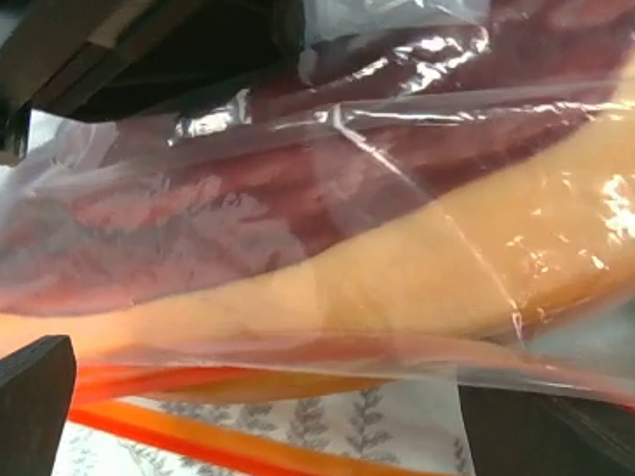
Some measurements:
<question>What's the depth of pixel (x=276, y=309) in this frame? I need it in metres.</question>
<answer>0.146</answer>
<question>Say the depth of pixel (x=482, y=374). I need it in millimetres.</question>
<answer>128</answer>
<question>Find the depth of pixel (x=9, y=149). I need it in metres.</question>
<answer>0.136</answer>
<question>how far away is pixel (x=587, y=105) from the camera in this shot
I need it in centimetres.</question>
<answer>12.5</answer>
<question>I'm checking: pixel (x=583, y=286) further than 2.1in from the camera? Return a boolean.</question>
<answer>True</answer>
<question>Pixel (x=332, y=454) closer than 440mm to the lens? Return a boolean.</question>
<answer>True</answer>
